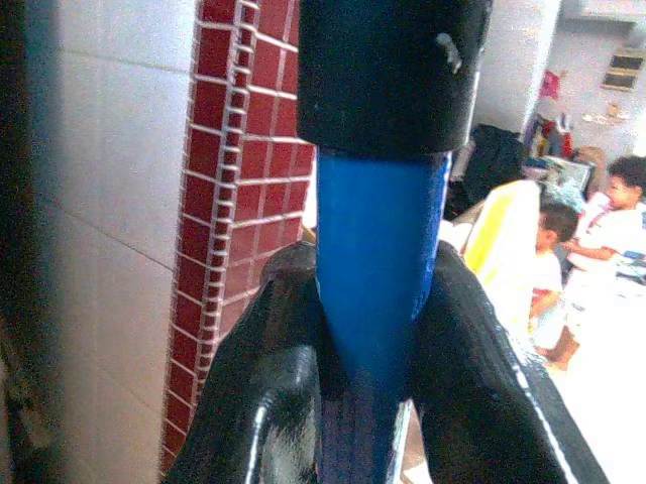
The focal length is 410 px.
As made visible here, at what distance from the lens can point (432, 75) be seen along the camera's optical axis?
0.055 metres

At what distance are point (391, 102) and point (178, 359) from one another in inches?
20.98

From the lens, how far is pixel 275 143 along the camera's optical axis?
0.470m

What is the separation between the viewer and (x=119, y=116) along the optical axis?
52.3 cm

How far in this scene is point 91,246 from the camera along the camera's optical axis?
2.023 ft

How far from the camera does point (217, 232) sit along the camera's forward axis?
450 mm

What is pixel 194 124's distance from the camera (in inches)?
17.16

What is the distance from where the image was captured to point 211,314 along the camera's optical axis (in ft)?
1.571

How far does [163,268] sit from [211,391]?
499mm

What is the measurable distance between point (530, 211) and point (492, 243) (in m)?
0.157

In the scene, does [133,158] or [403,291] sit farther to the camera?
[133,158]

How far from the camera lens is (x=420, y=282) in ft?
0.215

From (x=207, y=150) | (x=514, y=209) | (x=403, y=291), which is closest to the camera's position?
(x=403, y=291)

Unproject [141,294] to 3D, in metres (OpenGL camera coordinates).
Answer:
(-0.246, -0.080, -0.559)

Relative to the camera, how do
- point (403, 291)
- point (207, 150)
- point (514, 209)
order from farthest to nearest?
point (514, 209) → point (207, 150) → point (403, 291)

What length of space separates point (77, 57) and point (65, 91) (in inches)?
2.32

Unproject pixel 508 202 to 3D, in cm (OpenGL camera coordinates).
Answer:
(45.1, 8.3, -99.0)

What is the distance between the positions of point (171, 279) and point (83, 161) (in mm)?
235

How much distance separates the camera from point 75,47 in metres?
0.550

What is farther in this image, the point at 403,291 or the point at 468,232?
the point at 468,232

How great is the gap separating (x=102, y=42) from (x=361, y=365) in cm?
59.1

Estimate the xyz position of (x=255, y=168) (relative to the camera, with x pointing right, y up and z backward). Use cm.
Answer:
(-7.4, 7.5, -45.8)

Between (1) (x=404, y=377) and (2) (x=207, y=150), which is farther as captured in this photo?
(2) (x=207, y=150)
